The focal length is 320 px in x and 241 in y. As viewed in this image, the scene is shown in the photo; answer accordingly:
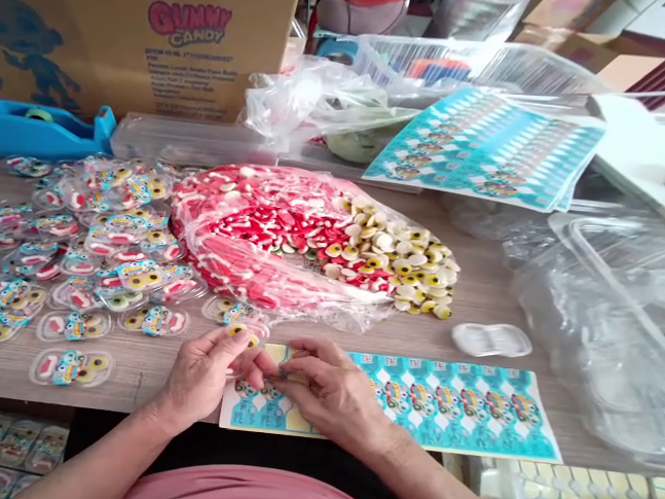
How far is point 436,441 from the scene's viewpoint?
1.135 feet

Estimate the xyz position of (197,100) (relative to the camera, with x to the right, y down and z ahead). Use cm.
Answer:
(-22.4, -32.7, 54.0)

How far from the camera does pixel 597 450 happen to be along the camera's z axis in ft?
1.299

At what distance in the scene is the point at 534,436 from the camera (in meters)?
0.388

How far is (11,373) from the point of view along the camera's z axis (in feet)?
0.745

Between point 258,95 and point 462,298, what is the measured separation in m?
0.459

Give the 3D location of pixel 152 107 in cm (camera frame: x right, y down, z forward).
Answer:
(-30.6, -32.4, 53.3)

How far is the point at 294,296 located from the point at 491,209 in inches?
14.66

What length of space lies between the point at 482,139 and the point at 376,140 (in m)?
0.147

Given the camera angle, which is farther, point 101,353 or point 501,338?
point 501,338

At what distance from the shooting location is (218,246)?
0.368 m

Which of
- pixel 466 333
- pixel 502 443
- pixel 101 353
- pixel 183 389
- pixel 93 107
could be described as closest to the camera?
pixel 183 389

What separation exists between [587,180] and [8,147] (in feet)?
3.010

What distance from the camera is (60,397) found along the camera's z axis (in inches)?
9.23

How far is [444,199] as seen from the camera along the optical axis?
0.670 meters

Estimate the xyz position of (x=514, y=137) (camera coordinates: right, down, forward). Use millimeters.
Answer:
(236, -202, 604)

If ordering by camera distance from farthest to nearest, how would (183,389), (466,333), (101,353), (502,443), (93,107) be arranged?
(93,107)
(466,333)
(502,443)
(101,353)
(183,389)

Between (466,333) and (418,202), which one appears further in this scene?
(418,202)

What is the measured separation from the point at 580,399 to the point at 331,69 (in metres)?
0.714

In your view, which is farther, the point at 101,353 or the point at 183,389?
the point at 101,353

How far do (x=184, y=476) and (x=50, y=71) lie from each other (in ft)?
2.400

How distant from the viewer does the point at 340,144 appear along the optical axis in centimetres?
64.1

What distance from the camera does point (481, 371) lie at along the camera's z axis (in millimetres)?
422
